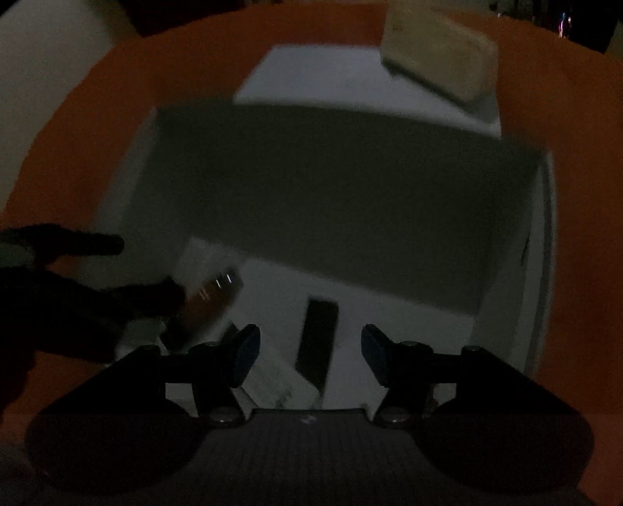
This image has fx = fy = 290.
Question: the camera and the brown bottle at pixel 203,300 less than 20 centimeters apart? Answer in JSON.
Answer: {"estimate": false}

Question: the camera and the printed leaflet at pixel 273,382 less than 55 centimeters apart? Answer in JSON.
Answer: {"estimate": true}

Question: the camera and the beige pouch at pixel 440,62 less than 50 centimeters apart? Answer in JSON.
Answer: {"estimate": true}

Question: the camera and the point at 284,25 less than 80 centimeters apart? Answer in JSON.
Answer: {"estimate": true}

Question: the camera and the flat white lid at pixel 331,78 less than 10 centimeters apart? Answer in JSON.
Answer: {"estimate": false}

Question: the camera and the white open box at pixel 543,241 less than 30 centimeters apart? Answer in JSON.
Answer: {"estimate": true}

